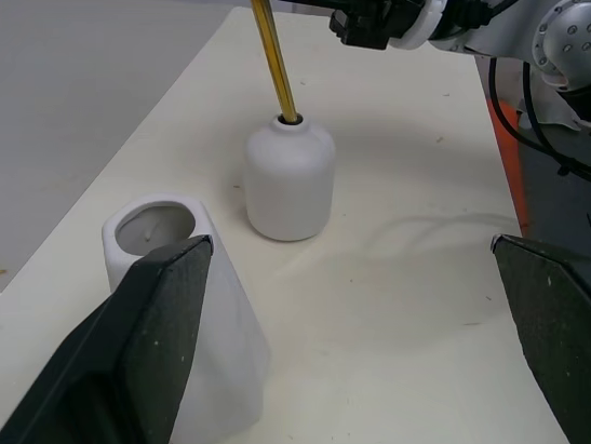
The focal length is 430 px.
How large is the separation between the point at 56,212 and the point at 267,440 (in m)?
0.26

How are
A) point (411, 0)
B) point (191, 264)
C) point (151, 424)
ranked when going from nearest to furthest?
point (151, 424) < point (191, 264) < point (411, 0)

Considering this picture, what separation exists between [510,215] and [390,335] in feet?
0.56

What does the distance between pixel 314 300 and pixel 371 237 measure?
7.8 cm

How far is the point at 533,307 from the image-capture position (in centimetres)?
8.4

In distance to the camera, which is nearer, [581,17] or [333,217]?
[581,17]

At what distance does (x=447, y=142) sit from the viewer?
444 mm

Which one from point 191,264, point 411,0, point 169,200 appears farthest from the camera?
point 411,0

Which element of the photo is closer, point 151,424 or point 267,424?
point 151,424

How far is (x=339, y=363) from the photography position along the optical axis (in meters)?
0.27

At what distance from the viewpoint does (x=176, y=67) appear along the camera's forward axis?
55.6 centimetres

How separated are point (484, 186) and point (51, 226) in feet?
1.26

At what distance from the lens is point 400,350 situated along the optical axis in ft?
0.91

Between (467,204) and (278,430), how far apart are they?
9.87 inches

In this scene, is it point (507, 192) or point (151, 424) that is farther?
point (507, 192)

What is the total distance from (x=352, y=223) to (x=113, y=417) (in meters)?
0.31

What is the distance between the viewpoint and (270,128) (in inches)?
11.63

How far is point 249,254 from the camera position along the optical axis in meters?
0.33

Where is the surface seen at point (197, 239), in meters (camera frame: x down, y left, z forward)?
(0.004, 0.023, 0.101)

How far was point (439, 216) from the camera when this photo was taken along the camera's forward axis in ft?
1.19

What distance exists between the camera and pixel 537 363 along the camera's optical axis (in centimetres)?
8.2

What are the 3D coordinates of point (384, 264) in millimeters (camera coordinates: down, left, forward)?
(33, -69, 327)

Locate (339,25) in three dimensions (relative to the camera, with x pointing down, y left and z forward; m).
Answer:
(-0.115, -0.026, 0.245)
